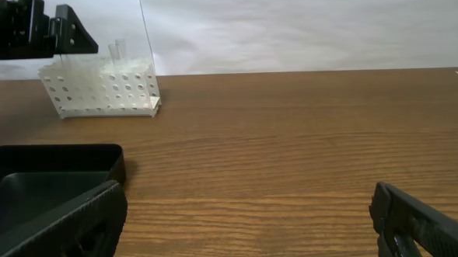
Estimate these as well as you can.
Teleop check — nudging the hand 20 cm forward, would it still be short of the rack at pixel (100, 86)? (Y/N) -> Y
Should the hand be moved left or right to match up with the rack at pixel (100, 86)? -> left
